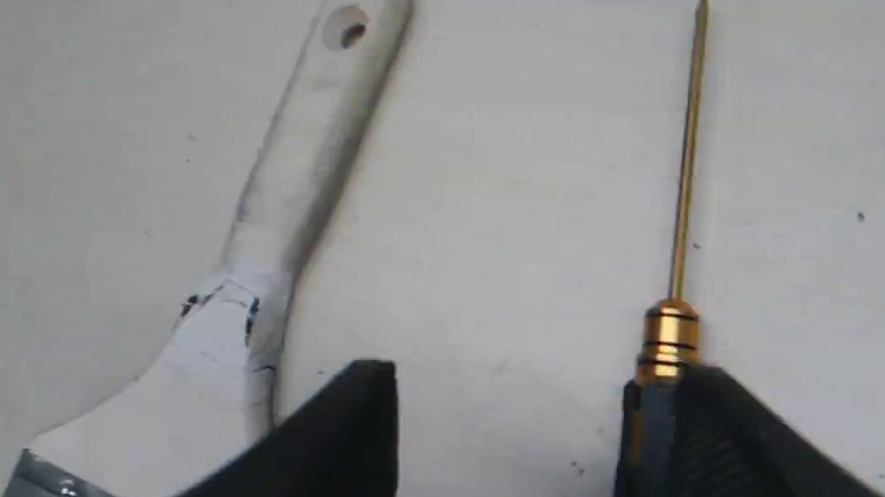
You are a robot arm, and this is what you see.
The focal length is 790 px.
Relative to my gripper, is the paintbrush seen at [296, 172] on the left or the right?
left
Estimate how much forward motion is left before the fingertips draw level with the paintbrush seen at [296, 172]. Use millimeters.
approx. 112 mm
